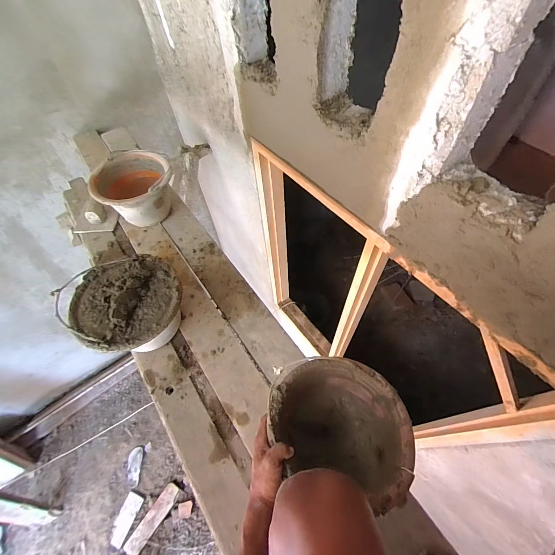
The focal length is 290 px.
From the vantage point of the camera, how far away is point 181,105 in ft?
4.913

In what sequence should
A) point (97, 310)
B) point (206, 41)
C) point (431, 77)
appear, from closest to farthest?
point (431, 77)
point (97, 310)
point (206, 41)

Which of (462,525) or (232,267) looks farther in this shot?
(462,525)

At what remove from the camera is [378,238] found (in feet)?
2.441

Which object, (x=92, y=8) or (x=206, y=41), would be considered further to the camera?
(x=92, y=8)

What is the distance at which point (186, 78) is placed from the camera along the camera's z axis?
1.296m

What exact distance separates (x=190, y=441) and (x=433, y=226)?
707mm

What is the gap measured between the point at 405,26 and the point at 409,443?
0.669m

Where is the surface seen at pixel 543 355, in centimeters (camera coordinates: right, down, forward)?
(50.3, 14.7, 53.9)

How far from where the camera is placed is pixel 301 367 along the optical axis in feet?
1.860

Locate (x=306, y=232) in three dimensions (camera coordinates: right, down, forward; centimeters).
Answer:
(23.3, -36.3, 231.5)

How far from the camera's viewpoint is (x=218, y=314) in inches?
32.26

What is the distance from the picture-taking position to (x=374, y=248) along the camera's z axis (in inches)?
30.97

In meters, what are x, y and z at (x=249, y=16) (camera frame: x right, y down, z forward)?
(-0.077, -0.707, 0.773)

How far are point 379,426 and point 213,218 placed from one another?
2.003m

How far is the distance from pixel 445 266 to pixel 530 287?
0.488ft

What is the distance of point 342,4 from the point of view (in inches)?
21.80

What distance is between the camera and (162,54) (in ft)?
4.599

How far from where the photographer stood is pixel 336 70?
25.37 inches

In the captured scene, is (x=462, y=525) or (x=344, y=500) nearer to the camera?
(x=344, y=500)

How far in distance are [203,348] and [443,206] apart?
2.111 feet

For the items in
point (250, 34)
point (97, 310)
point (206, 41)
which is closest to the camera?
point (97, 310)

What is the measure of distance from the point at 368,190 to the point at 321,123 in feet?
0.640
